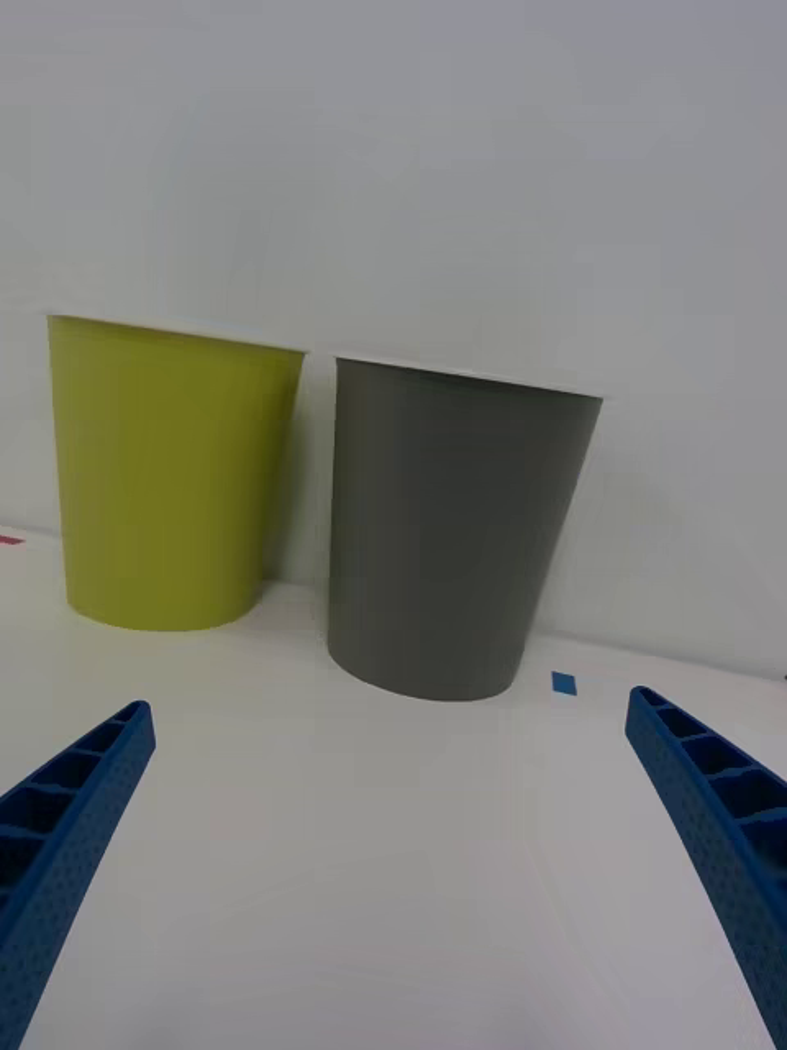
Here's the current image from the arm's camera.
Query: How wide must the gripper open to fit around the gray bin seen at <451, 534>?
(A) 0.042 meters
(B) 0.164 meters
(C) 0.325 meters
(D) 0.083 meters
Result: (B)
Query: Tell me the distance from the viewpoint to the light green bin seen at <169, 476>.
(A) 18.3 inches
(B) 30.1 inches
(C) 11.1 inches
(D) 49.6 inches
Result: (A)
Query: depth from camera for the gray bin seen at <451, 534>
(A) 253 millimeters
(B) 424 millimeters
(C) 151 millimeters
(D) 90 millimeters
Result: (B)
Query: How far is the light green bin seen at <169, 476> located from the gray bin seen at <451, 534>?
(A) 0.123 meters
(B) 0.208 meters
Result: (B)
